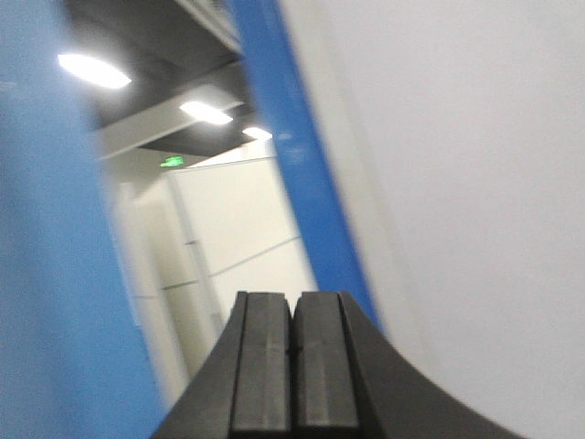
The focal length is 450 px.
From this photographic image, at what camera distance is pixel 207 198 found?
2.535m

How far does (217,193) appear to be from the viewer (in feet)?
8.514

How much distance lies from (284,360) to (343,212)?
0.331m

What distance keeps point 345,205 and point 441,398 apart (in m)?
0.344

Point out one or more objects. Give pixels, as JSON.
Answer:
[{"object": "white panel", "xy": [457, 183]}, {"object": "blue strip", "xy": [297, 175]}]

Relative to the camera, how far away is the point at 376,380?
0.242 ft

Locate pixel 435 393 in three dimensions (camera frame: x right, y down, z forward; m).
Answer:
(0.023, 0.030, 0.071)

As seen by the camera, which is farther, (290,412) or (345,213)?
(345,213)

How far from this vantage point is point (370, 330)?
92mm

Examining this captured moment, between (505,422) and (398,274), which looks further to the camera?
(398,274)

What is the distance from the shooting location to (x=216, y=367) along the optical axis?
0.082m

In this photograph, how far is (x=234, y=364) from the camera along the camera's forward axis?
83mm

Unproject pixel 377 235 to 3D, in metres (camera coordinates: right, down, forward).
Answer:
(0.077, 0.029, 0.404)

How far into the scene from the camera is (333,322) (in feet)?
0.313

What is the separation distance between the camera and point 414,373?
0.078 metres

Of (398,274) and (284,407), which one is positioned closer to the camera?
(284,407)

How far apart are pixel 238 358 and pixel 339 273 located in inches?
12.99
